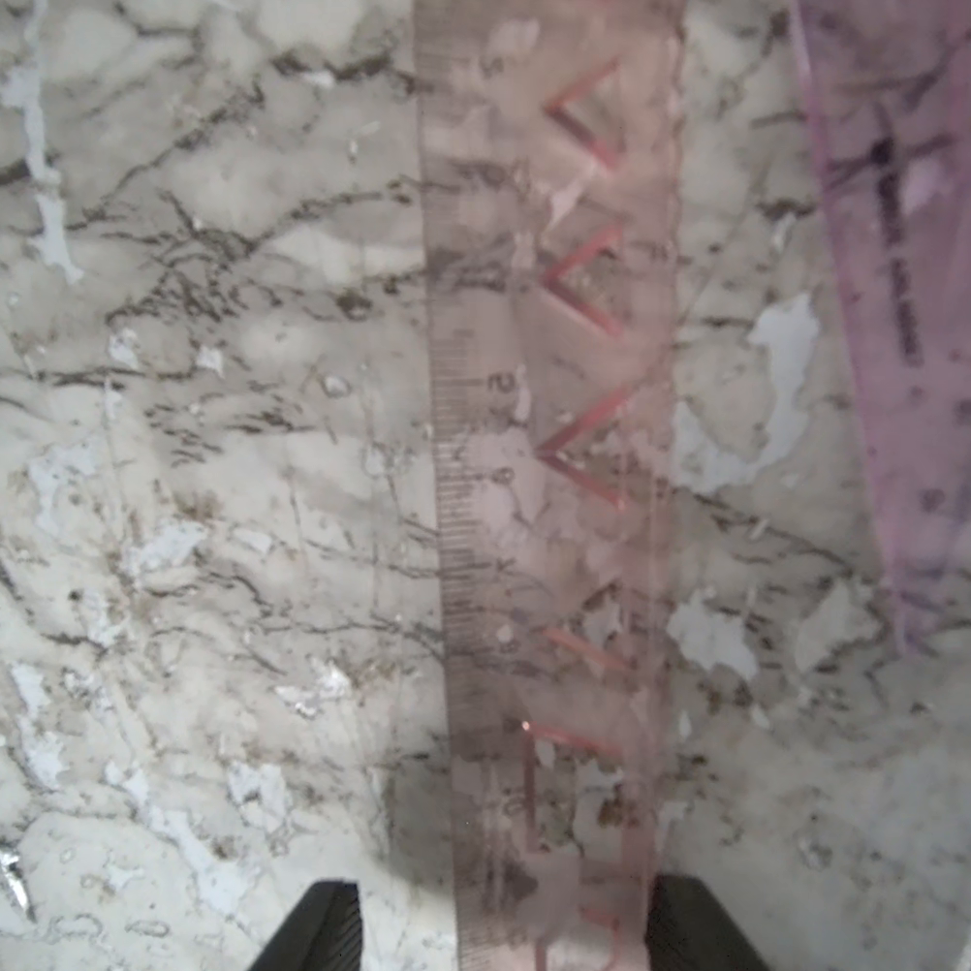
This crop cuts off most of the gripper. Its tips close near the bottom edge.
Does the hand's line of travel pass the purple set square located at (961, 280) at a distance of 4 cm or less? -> no
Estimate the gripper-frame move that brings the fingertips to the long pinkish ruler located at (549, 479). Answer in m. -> The gripper should go 0.008 m to the right, 0.057 m up and 0.021 m forward.
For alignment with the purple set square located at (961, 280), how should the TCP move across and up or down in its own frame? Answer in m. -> To line the gripper up with the purple set square located at (961, 280) in its own frame, it should move 0.053 m to the right and 0.081 m up.
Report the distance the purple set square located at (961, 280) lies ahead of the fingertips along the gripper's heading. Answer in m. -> Something like 0.016 m.
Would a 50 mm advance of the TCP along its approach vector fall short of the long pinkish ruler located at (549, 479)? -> no
